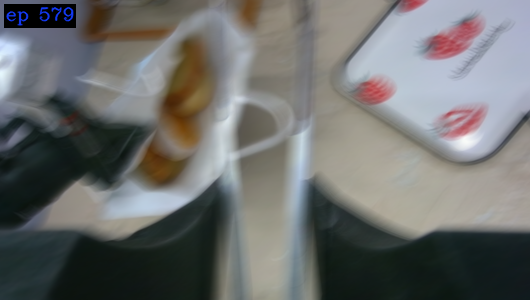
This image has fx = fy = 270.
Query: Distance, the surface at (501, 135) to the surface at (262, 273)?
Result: 410 millimeters.
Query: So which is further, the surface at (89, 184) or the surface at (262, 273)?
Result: The surface at (89, 184).
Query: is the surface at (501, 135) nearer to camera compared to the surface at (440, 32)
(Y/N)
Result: Y.
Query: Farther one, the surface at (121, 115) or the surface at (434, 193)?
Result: The surface at (434, 193).
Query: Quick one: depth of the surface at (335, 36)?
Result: 504 millimeters.
